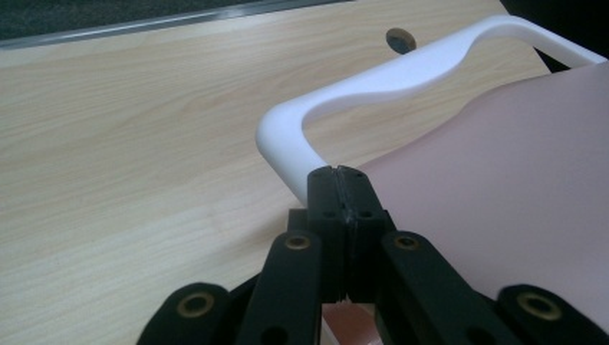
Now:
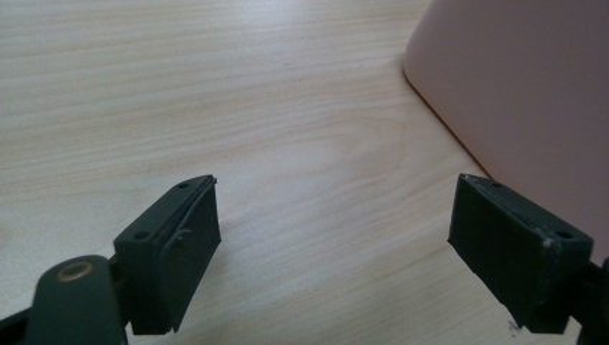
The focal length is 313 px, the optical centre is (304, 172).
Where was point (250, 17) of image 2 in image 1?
[182, 257]
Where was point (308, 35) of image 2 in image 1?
[217, 262]
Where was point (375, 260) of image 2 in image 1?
out of view
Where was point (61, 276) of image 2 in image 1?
on the gripper
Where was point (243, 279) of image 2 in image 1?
out of view
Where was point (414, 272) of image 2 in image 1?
out of view
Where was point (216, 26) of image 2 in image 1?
[162, 269]
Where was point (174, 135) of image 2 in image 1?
out of view
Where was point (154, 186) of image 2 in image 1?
out of view
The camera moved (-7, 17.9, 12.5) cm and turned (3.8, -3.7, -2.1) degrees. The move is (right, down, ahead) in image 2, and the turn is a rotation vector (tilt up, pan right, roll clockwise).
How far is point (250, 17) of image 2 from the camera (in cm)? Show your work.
Match in image 1: (182, 257)
Lens distortion: small
With the camera's turn undone = (182, 257) rotated by (-3.8, 3.7, 2.1) degrees = (199, 273)
Disparity in y = 273 - 17 = 256 px
Pixels from centre = 273 - 172 = 101 px
Depth = (focal length * move down - pixels from centre * move ahead) / disparity = (313 * 17.9 - 101 * 12.5) / 256 = (5602.7 - 1262.5) / 256 = 4340.2 / 256 = 17.0 cm
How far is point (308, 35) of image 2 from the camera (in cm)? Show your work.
Match in image 1: (217, 262)
Lens distortion: small
With the camera's turn undone = (217, 262) rotated by (-3.8, 3.7, 2.1) degrees = (233, 280)
Disparity in y = 280 - 35 = 245 px
Pixels from centre = 280 - 172 = 108 px
Depth = (focal length * move down - pixels from centre * move ahead) / disparity = (313 * 17.9 - 108 * 12.5) / 245 = (5602.7 - 1350) / 245 = 4252.7 / 245 = 17.4 cm
